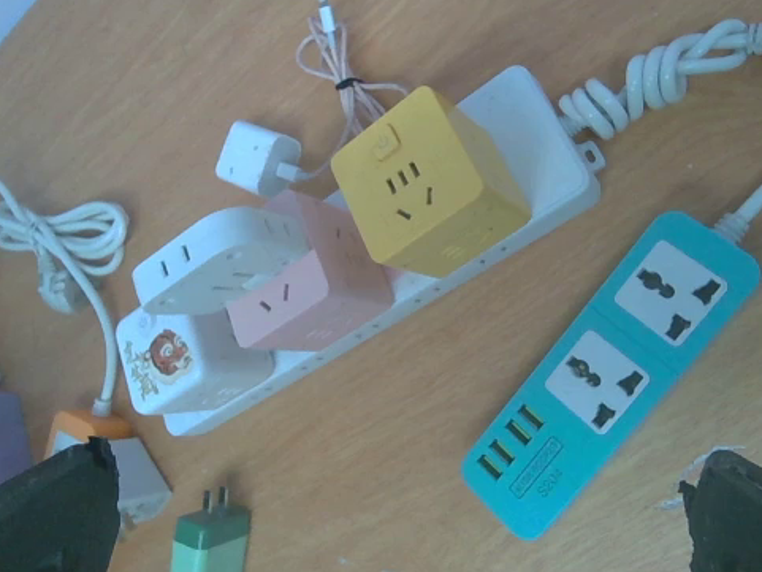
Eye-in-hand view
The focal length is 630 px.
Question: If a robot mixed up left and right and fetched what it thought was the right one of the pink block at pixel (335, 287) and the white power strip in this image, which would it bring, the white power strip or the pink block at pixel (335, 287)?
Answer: the pink block

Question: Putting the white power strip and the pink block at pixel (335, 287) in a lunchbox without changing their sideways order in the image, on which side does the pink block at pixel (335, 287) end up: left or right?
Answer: left

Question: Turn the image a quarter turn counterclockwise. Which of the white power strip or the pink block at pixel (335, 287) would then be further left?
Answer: the white power strip

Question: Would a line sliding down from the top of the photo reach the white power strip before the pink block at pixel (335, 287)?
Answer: yes

